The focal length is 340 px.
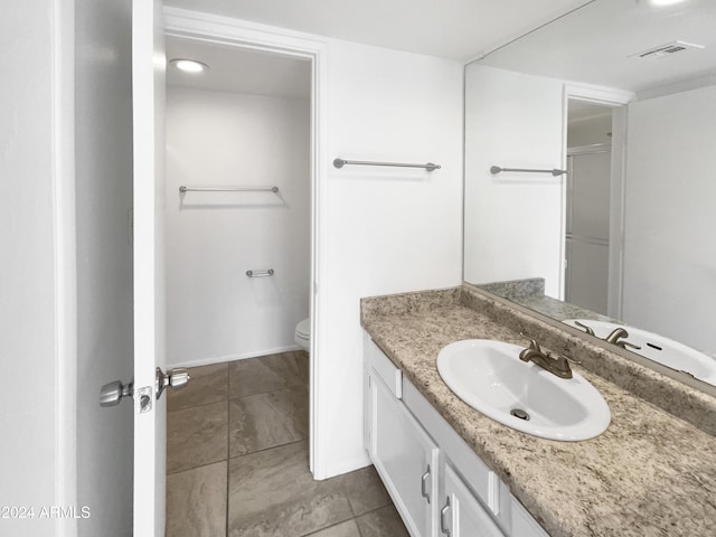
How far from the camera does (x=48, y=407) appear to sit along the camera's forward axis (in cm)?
54

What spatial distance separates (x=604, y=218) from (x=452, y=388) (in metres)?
0.84

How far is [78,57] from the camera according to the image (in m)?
0.67

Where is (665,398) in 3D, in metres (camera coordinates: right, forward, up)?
(0.85, 0.93, -0.36)

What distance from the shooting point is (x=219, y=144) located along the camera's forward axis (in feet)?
8.70

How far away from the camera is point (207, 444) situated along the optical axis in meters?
1.91

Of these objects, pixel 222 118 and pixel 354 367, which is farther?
pixel 222 118

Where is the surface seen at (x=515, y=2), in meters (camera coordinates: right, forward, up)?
(0.57, 1.22, 0.96)

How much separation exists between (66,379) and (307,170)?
8.38 ft

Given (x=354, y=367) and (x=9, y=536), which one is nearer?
(x=9, y=536)

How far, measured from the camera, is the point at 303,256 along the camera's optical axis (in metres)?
3.02

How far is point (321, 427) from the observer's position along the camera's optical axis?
1.64 metres

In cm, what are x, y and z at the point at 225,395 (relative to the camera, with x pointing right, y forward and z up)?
(-94, 239, -90)

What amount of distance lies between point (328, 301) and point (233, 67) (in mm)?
1641

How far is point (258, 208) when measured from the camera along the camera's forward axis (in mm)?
2832

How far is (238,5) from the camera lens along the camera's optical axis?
1.24 meters

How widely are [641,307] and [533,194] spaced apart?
2.06 feet

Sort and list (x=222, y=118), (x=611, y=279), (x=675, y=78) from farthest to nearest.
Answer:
(x=222, y=118)
(x=611, y=279)
(x=675, y=78)

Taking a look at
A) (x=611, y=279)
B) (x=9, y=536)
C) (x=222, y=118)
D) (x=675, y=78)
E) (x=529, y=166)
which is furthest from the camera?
(x=222, y=118)

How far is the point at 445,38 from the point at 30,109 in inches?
59.9

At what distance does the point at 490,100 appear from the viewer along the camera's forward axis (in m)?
1.65

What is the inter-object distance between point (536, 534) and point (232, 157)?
2826mm

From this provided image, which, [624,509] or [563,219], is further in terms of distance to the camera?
[563,219]
